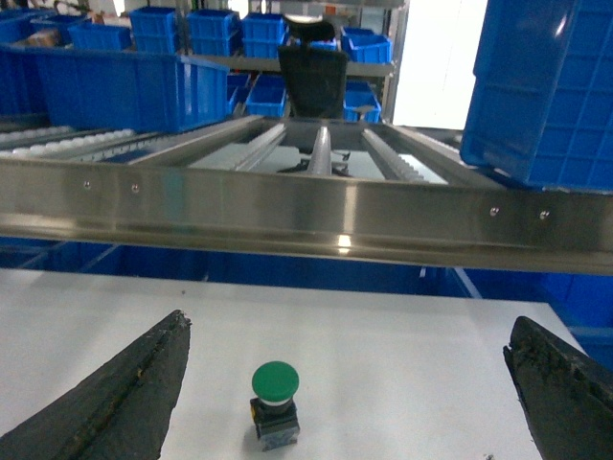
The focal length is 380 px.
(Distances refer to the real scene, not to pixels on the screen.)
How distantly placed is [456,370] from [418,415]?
0.086m

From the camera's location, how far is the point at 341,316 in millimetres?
499

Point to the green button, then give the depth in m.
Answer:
(275,397), 0.299 m

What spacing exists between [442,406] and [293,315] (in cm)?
20.2

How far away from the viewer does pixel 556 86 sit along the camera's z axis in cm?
35.3

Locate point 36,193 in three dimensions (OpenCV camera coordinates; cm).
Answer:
(-32.3, -5.2, 44.8)

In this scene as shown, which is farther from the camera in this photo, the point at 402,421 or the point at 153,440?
the point at 402,421

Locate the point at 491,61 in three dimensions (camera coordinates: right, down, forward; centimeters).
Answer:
(21.8, -21.4, 46.2)

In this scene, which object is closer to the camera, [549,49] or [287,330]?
[549,49]

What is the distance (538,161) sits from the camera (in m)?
0.394

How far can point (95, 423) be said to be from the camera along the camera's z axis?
6.5 cm

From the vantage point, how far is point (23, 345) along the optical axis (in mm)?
426

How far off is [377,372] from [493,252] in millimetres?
194

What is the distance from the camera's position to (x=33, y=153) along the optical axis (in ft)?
2.008

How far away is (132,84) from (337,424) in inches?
34.39

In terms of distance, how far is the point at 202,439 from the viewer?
1.114 ft

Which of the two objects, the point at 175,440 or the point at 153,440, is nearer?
the point at 153,440

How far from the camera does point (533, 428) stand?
0.091 m
